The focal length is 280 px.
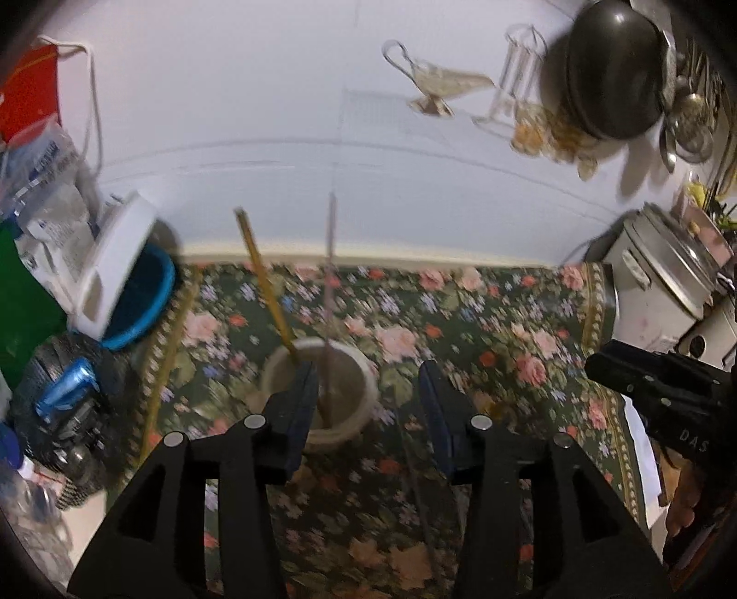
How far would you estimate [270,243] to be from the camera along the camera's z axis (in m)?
0.38

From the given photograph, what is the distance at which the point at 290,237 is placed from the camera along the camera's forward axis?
0.38 meters

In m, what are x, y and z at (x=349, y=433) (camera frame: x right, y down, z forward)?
(-0.015, 0.101, 0.193)

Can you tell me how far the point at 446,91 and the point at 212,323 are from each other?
405 mm

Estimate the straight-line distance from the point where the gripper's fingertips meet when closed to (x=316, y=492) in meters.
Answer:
0.19

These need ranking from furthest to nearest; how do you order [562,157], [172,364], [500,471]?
1. [562,157]
2. [172,364]
3. [500,471]

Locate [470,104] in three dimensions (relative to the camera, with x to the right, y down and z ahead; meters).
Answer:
(0.118, -0.224, 0.259)

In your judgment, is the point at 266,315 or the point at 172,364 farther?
the point at 266,315

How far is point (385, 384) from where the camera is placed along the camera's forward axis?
320mm

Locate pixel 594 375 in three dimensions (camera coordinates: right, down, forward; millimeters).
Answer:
(139, 48, 128)

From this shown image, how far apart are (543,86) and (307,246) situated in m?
0.40

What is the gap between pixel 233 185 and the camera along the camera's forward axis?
30.8cm

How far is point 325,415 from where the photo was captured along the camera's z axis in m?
0.24

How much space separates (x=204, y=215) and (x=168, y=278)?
0.325ft

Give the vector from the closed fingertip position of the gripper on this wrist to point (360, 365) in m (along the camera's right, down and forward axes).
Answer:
(-0.007, 0.022, 0.101)

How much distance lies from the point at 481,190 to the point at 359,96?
8.14 inches

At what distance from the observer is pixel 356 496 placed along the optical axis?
230 mm

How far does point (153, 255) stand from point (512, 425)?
0.55 m

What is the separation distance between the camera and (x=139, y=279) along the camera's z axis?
317 mm

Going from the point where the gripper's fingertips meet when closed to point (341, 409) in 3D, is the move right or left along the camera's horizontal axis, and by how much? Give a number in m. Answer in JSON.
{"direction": "left", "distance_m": 0.026}

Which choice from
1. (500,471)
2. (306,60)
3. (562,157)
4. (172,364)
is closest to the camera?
(500,471)

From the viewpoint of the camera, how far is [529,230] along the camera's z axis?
1.343ft

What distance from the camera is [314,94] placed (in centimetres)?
24.1

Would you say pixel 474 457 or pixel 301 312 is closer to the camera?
pixel 474 457

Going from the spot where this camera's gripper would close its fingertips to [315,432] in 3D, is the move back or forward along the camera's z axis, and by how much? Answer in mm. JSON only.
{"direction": "forward", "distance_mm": 58}

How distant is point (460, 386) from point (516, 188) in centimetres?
28.7

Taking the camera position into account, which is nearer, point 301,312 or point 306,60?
point 306,60
